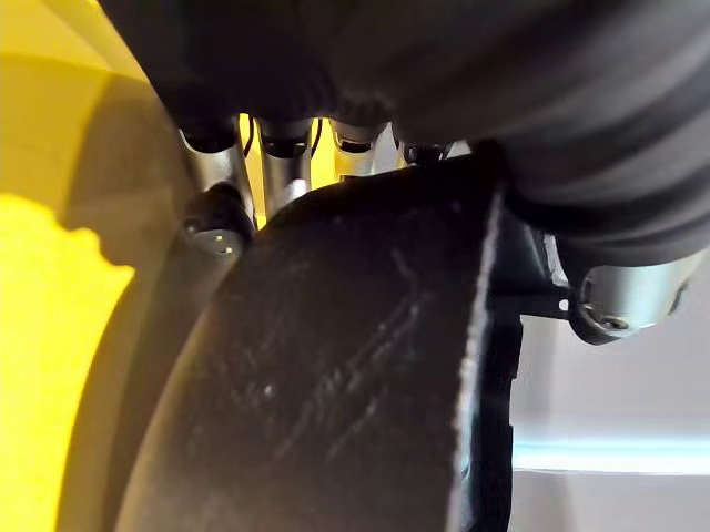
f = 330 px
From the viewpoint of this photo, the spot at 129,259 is 10 cm away.
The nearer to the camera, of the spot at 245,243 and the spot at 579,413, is the spot at 245,243.
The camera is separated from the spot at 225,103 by 8 cm.
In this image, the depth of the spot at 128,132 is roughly 10 cm.
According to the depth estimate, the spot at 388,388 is 5 cm from the camera.
